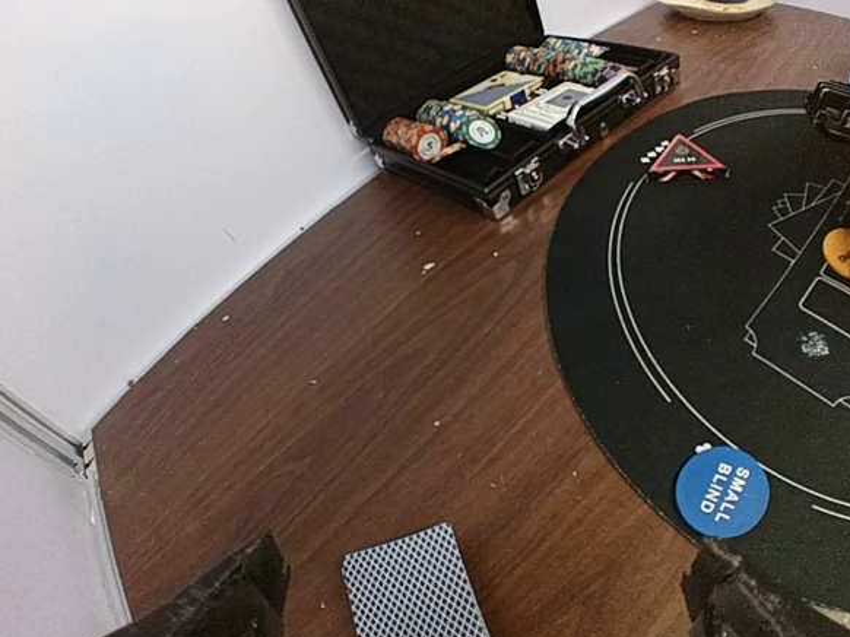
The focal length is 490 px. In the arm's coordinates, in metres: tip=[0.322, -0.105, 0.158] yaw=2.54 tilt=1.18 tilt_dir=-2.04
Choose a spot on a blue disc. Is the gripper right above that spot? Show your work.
Blue disc: at (722, 487)
Going straight down, the gripper lands at: (575, 630)
Offset right in the picture ≈ 0.080 m
Offset up in the picture ≈ 0.060 m
Picture right, in the arm's axes = (cos(yaw), sin(yaw)) = (cos(2.54), sin(2.54)) = (-0.824, 0.566)
Picture up, in the arm's axes = (-sin(yaw), cos(yaw)) = (-0.566, -0.824)
Move = offset right × picture right + offset up × picture up = 0.080 × (-0.824, 0.566) + 0.060 × (-0.566, -0.824) = (-0.100, -0.004) m
New position = tip + move = (0.322, -0.105) + (-0.100, -0.004) = (0.222, -0.109) m
Distance to move = √((-0.100)² + (-0.004)²) = 0.100 m
Lined up (within 0.02 m)? 0.100 ≥ 0.02, so no
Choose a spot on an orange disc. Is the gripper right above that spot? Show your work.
Orange disc: at (849, 249)
Going straight down, the gripper lands at: (575, 630)
Offset right in the picture ≈ 0.223 m
Offset up in the picture ≈ 0.200 m
Picture right, in the arm's axes = (cos(yaw), sin(yaw)) = (cos(2.54), sin(2.54)) = (-0.824, 0.566)
Picture up, in the arm's axes = (-sin(yaw), cos(yaw)) = (-0.566, -0.824)
Move = offset right × picture right + offset up × picture up = 0.223 × (-0.824, 0.566) + 0.200 × (-0.566, -0.824) = (-0.297, -0.039) m
New position = tip + move = (0.322, -0.105) + (-0.297, -0.039) = (0.025, -0.144) m
Distance to move = √((-0.297)² + (-0.039)²) = 0.300 m
Lined up (within 0.02 m)? 0.300 ≥ 0.02, so no
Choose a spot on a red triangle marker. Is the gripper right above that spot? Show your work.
Red triangle marker: at (682, 157)
Going straight down, the gripper lands at: (575, 630)
Offset right in the picture ≈ 0.134 m
Offset up in the picture ≈ 0.336 m
Picture right, in the arm's axes = (cos(yaw), sin(yaw)) = (cos(2.54), sin(2.54)) = (-0.824, 0.566)
Picture up, in the arm's axes = (-sin(yaw), cos(yaw)) = (-0.566, -0.824)
Move = offset right × picture right + offset up × picture up = 0.134 × (-0.824, 0.566) + 0.336 × (-0.566, -0.824) = (-0.301, -0.201) m
New position = tip + move = (0.322, -0.105) + (-0.301, -0.201) = (0.021, -0.306) m
Distance to move = √((-0.301)² + (-0.201)²) = 0.362 m
Lined up (within 0.02 m)? 0.362 ≥ 0.02, so no
